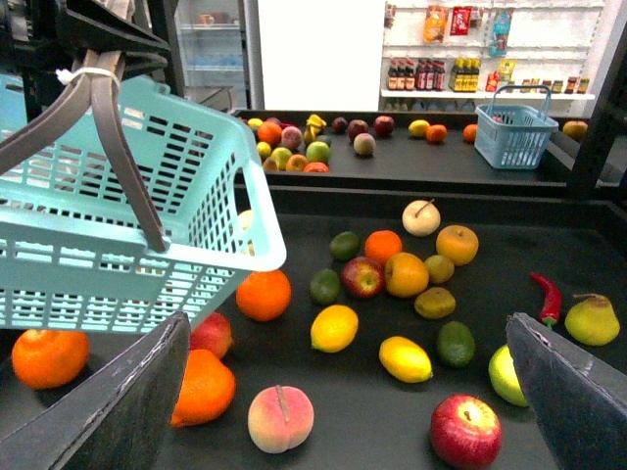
[request] How far is the surface at (361, 132) from where the picture was taken? In millimetres, please.
[reply] ~1554 mm
[request] Give me the range from the camera to the surface at (114, 148). In millimetres, please.
[reply] ~268 mm
[request] distance from camera to the surface at (416, 352)? In millimetres, please.
[reply] ~581 mm
